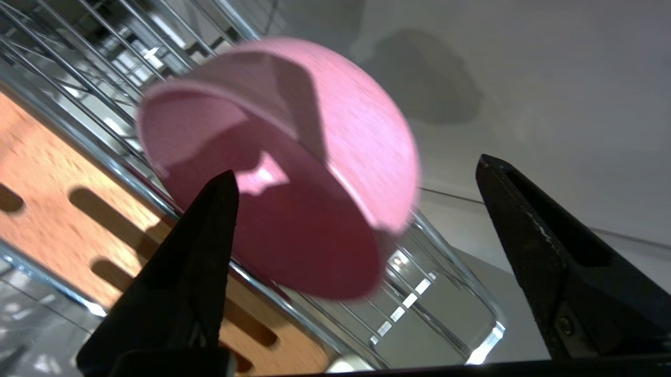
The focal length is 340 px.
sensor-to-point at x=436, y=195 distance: 47.7 cm
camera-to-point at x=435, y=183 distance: 44.8 cm
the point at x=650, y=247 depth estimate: 25.0 cm
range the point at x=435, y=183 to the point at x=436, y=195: 3.5 cm
